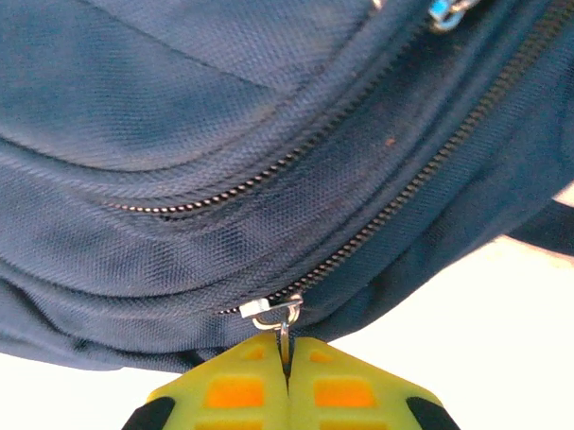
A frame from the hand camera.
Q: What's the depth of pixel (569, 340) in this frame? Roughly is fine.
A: 6 in
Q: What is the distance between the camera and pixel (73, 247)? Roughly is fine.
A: 4 in
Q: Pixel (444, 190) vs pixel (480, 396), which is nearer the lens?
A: pixel (444, 190)
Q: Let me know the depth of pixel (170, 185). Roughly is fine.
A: 3 in
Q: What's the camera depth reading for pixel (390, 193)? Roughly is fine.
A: 4 in
